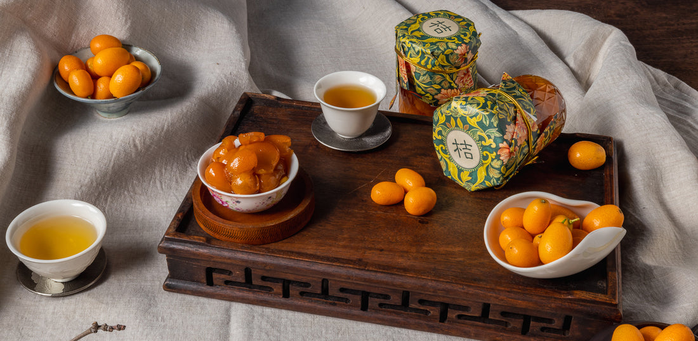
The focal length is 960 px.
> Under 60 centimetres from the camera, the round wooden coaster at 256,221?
No
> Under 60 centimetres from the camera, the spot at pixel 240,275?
No
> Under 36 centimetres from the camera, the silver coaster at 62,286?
No
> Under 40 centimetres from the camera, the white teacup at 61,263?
No
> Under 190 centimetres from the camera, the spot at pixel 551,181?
Yes
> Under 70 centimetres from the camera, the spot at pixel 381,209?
No
